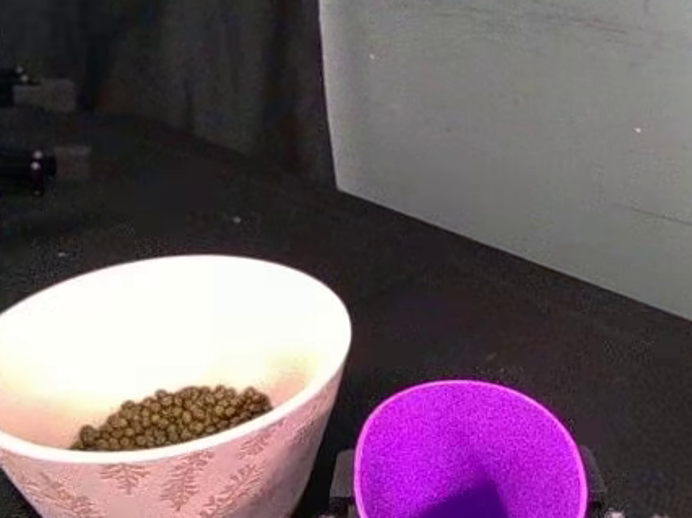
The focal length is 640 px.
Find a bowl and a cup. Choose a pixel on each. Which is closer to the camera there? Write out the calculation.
Bowl: at (119, 333), depth ≈ 27.8 cm
Cup: at (470, 476), depth ≈ 16.5 cm
Compare the depths: 16.5 < 27.8
Closer to the camera: cup
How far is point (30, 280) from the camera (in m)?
0.430
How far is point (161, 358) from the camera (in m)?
0.291
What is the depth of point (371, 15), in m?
0.905
